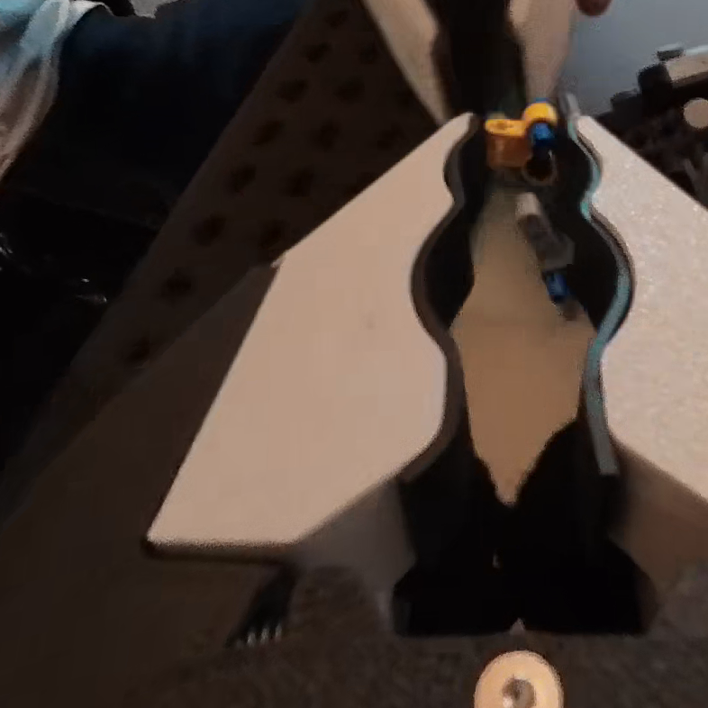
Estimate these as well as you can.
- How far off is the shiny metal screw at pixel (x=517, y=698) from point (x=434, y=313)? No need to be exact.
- Around 49 millimetres.
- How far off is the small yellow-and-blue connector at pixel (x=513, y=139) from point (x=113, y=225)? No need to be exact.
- Around 341 millimetres.
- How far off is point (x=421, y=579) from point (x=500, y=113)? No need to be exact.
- Around 112 millimetres.
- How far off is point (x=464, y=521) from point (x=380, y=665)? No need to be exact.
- Around 129 millimetres.
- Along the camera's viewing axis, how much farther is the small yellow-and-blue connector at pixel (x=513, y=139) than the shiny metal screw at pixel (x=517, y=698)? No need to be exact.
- Around 80 millimetres.
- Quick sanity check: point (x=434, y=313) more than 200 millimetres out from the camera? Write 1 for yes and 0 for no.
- 0
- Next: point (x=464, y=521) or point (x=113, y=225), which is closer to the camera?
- Point (x=464, y=521).
